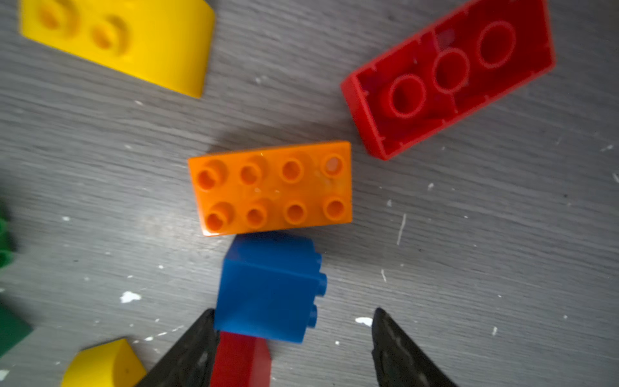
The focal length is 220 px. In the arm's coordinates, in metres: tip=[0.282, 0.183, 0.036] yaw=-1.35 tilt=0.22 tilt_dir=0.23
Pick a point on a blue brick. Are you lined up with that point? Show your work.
Blue brick: at (274, 280)
Going straight down, the gripper lands at: (299, 319)
Error right in the picture ≈ -0.010 m
Error up in the picture ≈ 0.025 m
Picture right, in the arm's axes = (cos(yaw), sin(yaw)) = (cos(-1.35), sin(-1.35)) = (0.219, -0.976)
Picture up, in the arm's axes = (-sin(yaw), cos(yaw)) = (0.976, 0.219)
Move = error right × picture right + error up × picture up = -0.010 × (0.219, -0.976) + 0.025 × (0.976, 0.219) = (0.022, 0.015) m
Target = tip + move = (0.282, 0.183) + (0.022, 0.015) = (0.304, 0.198) m
Distance to move = √(0.022² + 0.015²) = 0.027 m
Lined up (within 0.02 m)? 0.027 ≥ 0.02, so no
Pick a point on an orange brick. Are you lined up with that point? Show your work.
Orange brick: at (280, 187)
Going straight down, the gripper lands at: (299, 319)
Error right in the picture ≈ -0.008 m
Error up in the picture ≈ 0.055 m
Picture right, in the arm's axes = (cos(yaw), sin(yaw)) = (cos(-1.35), sin(-1.35)) = (0.219, -0.976)
Picture up, in the arm's axes = (-sin(yaw), cos(yaw)) = (0.976, 0.219)
Move = error right × picture right + error up × picture up = -0.008 × (0.219, -0.976) + 0.055 × (0.976, 0.219) = (0.052, 0.020) m
Target = tip + move = (0.282, 0.183) + (0.052, 0.020) = (0.334, 0.203) m
Distance to move = √(0.052² + 0.020²) = 0.056 m
Lined up (within 0.02 m)? 0.056 ≥ 0.02, so no
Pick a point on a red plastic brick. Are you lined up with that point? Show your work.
Red plastic brick: at (484, 50)
Going straight down, the gripper lands at: (299, 319)
Error right in the picture ≈ 0.068 m
Error up in the picture ≈ 0.103 m
Picture right, in the arm's axes = (cos(yaw), sin(yaw)) = (cos(-1.35), sin(-1.35)) = (0.219, -0.976)
Picture up, in the arm's axes = (-sin(yaw), cos(yaw)) = (0.976, 0.219)
Move = error right × picture right + error up × picture up = 0.068 × (0.219, -0.976) + 0.103 × (0.976, 0.219) = (0.115, -0.044) m
Target = tip + move = (0.282, 0.183) + (0.115, -0.044) = (0.397, 0.139) m
Distance to move = √(0.115² + (-0.044)²) = 0.123 m
Lined up (within 0.02 m)? 0.123 ≥ 0.02, so no
